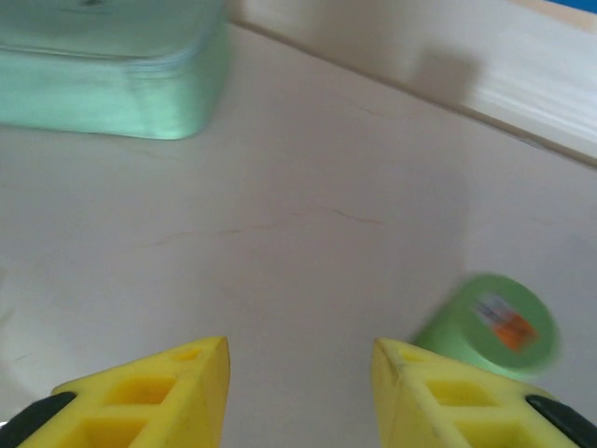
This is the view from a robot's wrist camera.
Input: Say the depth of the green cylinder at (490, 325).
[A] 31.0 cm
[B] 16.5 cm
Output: [B]
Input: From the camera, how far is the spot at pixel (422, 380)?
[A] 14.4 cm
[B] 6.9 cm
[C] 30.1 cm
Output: [B]
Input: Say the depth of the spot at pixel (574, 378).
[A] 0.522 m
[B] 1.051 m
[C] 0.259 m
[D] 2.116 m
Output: [C]
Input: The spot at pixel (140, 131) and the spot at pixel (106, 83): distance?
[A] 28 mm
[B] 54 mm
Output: [B]
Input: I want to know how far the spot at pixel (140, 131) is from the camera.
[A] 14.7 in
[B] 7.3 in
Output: [A]
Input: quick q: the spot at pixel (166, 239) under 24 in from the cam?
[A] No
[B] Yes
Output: [B]
